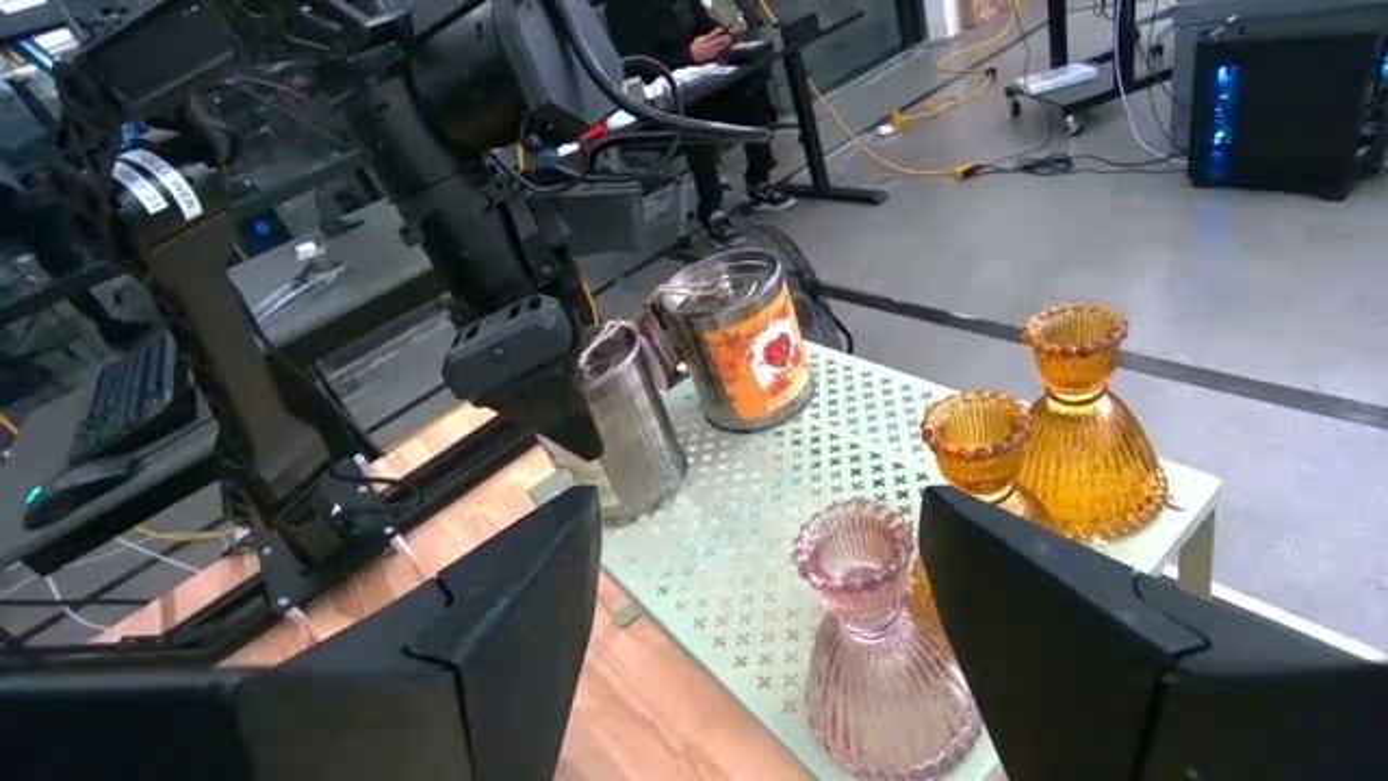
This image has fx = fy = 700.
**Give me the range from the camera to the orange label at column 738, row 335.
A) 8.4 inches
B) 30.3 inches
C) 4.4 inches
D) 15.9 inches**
D) 15.9 inches

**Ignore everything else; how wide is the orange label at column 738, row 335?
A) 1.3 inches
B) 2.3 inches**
B) 2.3 inches

